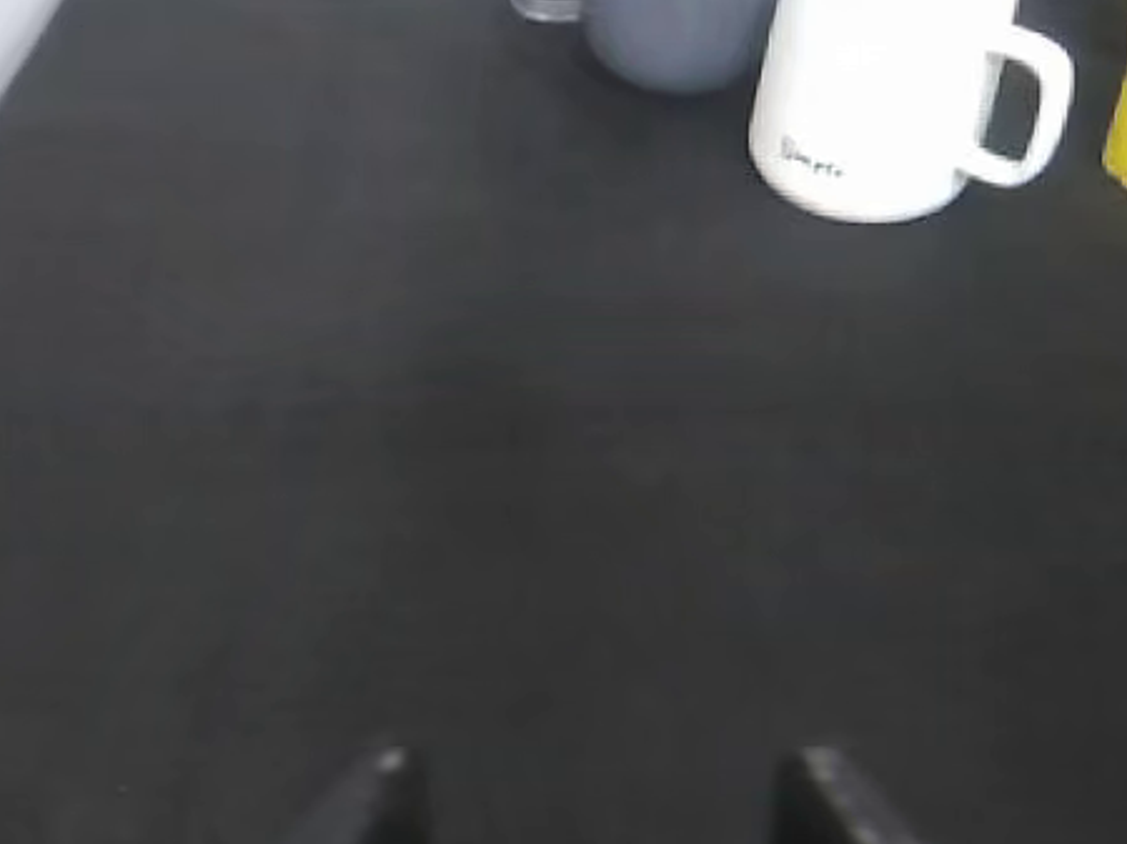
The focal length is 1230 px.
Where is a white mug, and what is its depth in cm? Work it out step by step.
Position in the image: (892, 38)
Opposite edges: (760, 83), (1073, 83)
Span in the image = 1073 - 760 = 313 px
Actual span ≈ 11.0 cm
Depth = focal length × actual span / span in the image = 1230 × 11.0 / 313 = 43.2 cm
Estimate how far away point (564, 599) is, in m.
0.343
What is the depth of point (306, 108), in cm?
51.0
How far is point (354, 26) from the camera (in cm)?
55.6
